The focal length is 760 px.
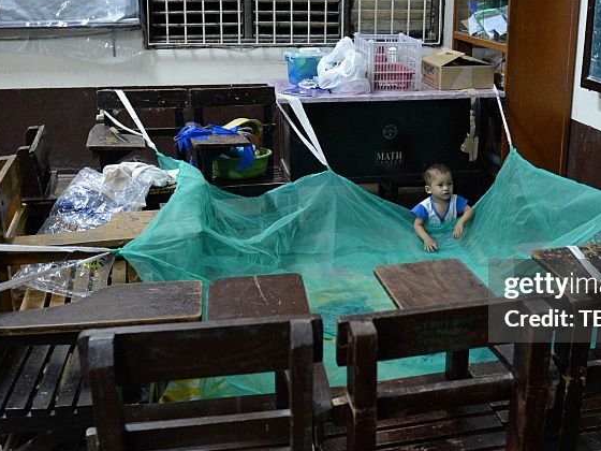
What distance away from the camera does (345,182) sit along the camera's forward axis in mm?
3391

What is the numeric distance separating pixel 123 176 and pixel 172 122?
2.31 metres

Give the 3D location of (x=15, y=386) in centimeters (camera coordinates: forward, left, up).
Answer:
(233, 82, -46)

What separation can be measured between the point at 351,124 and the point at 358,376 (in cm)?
307

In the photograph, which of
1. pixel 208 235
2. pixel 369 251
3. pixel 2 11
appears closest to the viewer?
pixel 208 235

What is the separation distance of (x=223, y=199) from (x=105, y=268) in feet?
2.35

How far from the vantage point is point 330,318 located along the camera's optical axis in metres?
3.12

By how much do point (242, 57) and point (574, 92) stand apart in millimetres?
2429

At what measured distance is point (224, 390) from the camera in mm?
2658

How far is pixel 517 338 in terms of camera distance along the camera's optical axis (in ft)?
5.22

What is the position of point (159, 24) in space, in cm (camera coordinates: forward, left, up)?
(541, 99, 142)

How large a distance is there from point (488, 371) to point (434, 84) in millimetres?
2427

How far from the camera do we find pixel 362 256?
11.6 feet

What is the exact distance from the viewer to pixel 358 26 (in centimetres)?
560

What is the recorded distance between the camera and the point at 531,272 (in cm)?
288

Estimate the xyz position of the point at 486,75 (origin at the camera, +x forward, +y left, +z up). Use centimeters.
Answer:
(450, -114, 91)

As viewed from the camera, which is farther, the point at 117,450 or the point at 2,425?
the point at 2,425

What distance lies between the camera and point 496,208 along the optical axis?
3.46 meters

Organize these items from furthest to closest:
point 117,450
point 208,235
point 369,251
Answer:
point 369,251
point 208,235
point 117,450

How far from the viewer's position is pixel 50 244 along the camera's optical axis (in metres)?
2.61

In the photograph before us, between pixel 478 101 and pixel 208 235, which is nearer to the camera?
pixel 208 235

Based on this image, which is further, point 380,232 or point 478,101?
point 478,101

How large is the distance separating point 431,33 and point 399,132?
1.51m
